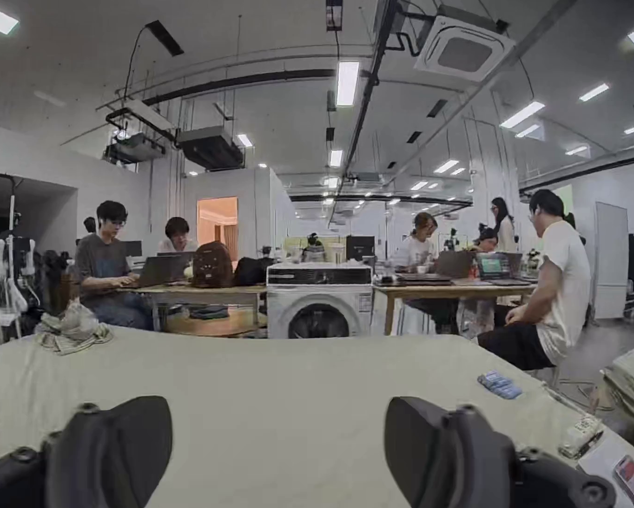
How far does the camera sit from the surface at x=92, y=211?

3.891m

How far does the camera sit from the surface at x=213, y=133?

4.775m

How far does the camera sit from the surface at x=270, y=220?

6.421m

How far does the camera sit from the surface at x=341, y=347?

0.964m

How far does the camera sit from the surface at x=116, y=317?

1.380m

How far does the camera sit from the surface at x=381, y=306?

1.458m

